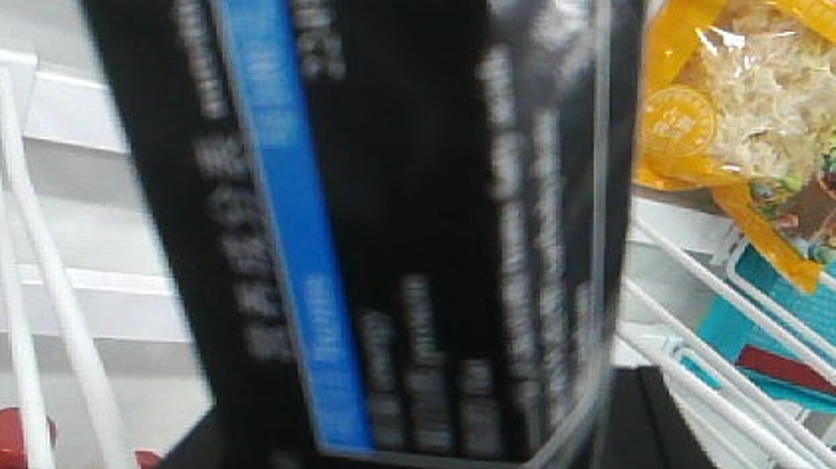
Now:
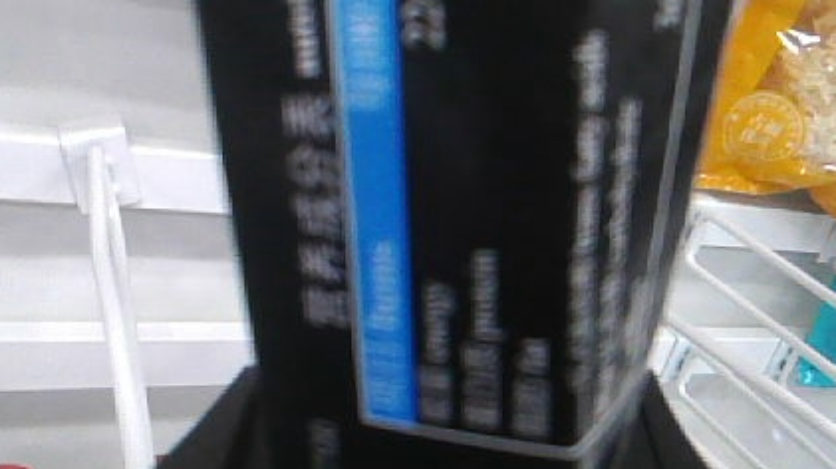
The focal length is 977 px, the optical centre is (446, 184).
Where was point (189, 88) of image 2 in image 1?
hidden
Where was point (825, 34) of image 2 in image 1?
[743, 35]
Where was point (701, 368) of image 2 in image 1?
hidden
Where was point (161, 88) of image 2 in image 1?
[61, 9]
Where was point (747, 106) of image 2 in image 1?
[662, 99]
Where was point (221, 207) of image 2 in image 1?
[115, 145]
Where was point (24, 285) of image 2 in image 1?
out of view
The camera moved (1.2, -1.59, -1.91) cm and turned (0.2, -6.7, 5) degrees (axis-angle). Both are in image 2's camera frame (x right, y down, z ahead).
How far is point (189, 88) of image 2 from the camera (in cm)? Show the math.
In image 1: hidden, so can't triangulate
Estimated depth ~ 44.8 cm
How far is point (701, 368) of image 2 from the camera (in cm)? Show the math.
In image 1: hidden, so can't triangulate
Estimated depth ~ 66.9 cm
